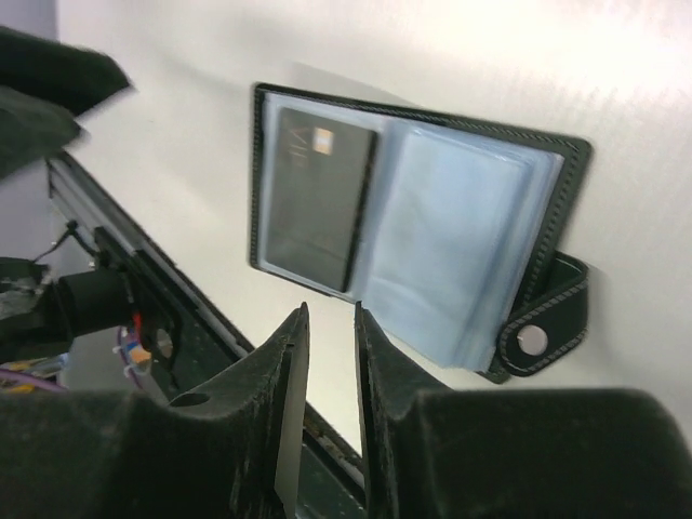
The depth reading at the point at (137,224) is 42.9 centimeters.
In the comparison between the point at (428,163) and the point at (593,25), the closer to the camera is the point at (593,25).
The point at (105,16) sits 39.1 centimeters from the camera.
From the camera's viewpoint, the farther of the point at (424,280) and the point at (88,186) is the point at (88,186).
